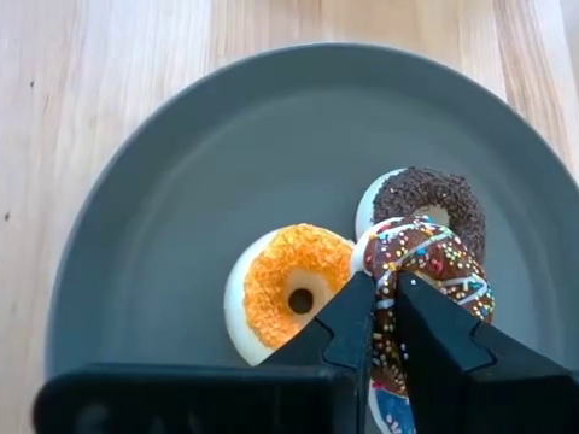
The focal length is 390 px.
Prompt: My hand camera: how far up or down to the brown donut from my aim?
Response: According to the wrist camera, the brown donut sits relative to the claw's center line at 0.5 inches up.

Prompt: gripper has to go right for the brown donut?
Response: Yes.

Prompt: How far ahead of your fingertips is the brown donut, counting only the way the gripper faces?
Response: The remaining forward travel before the fingers are even with the brown donut is 1.7 inches.

